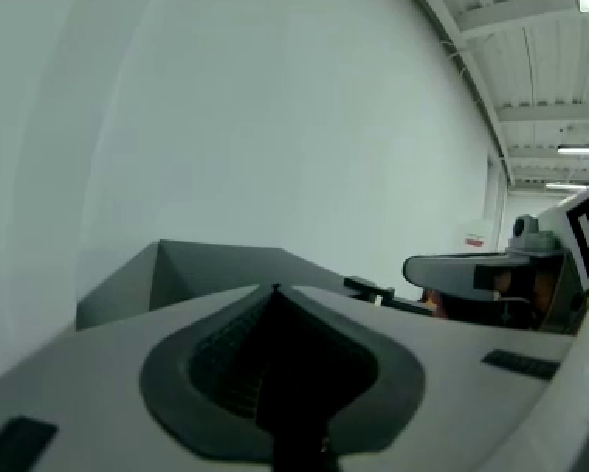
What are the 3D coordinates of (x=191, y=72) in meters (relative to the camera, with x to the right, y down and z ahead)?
(-0.254, -0.394, 0.447)

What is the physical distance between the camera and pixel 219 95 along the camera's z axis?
51.2 cm

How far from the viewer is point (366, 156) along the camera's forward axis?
0.952 meters

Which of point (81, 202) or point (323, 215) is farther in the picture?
point (323, 215)

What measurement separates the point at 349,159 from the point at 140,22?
0.820 m

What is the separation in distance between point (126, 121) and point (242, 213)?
38.5cm

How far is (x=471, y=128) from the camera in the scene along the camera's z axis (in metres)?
2.075

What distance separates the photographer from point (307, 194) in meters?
0.791

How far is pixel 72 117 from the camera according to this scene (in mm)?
289

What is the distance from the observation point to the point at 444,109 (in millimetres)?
1488

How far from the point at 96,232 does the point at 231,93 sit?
1.596 feet

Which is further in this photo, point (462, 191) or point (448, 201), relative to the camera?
point (462, 191)

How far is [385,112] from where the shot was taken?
98.6 centimetres

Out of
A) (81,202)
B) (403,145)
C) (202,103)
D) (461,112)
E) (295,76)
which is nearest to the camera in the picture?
(81,202)

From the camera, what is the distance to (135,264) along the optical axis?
1.670 ft

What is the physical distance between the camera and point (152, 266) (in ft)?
1.763

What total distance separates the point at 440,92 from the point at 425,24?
1.757 feet

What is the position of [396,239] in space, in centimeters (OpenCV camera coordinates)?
(55.6, 3.6, 127.7)

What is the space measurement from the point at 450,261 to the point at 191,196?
54.6 cm

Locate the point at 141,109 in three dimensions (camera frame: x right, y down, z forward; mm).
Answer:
(-346, -270, 407)

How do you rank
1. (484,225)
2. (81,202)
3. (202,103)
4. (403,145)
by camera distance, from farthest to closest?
(484,225)
(403,145)
(202,103)
(81,202)

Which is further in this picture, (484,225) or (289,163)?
(484,225)

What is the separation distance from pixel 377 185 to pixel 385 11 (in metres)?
0.964
